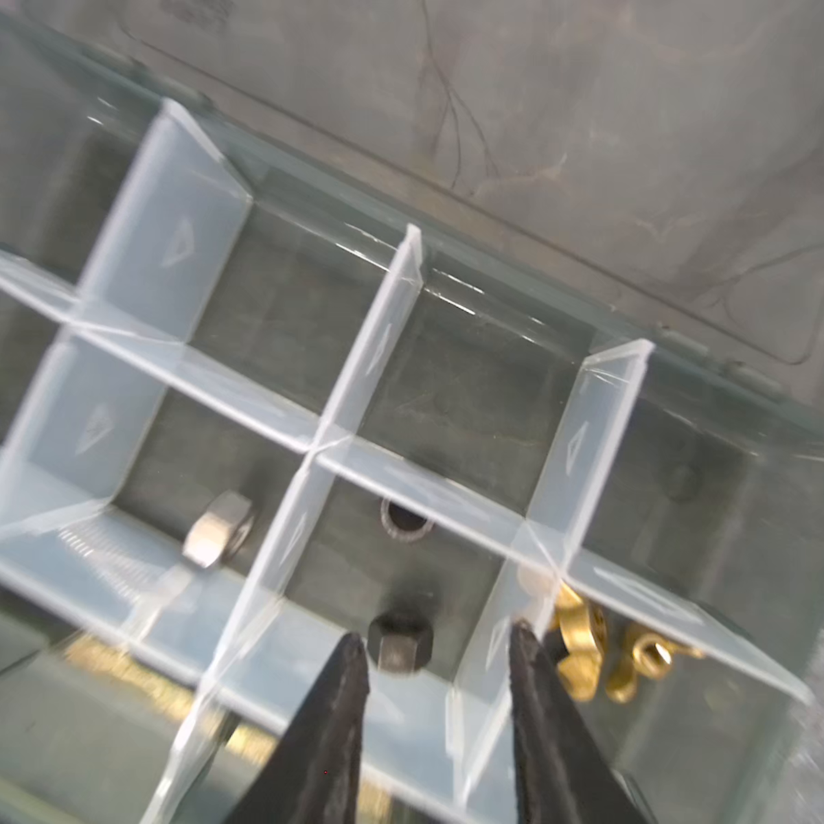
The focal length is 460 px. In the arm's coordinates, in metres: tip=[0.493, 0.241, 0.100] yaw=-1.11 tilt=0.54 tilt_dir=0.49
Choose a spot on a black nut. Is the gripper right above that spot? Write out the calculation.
Black nut: at (399, 641)
Spot straight below the gripper: (440, 565)
Offset right in the image ≈ -0.014 m
Offset up in the image ≈ -0.020 m
Image right, in the arm's axes = (cos(yaw), sin(yaw)) = (cos(-1.11), sin(-1.11)) = (0.445, -0.896)
Image up, in the arm's axes = (-sin(yaw), cos(yaw)) = (0.896, 0.445)
Move = offset right × image right + offset up × image up = -0.014 × (0.445, -0.896) + (-0.020) × (0.896, 0.445) = (-0.024, 0.004) m
Target = tip + move = (0.493, 0.241) + (-0.024, 0.004) = (0.469, 0.245) m
Length of the move = √((-0.024)² + 0.004²) = 0.024 m
Lined up (within 0.02 m)? 0.024 ≥ 0.02, so no
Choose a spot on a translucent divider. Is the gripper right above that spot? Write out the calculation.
Translucent divider: at (585, 441)
Spot straight below the gripper: (440, 565)
Offset right in the image ≈ 0.042 m
Offset up in the image ≈ 0.044 m
Image right, in the arm's axes = (cos(yaw), sin(yaw)) = (cos(-1.11), sin(-1.11)) = (0.445, -0.896)
Image up, in the arm's axes = (-sin(yaw), cos(yaw)) = (0.896, 0.445)
Move = offset right × image right + offset up × image up = 0.042 × (0.445, -0.896) + 0.044 × (0.896, 0.445) = (0.058, -0.018) m
Target = tip + move = (0.493, 0.241) + (0.058, -0.018) = (0.551, 0.223) m
Length of the move = √(0.058² + (-0.018)²) = 0.061 m
Lined up (within 0.02 m)? 0.061 ≥ 0.02, so no
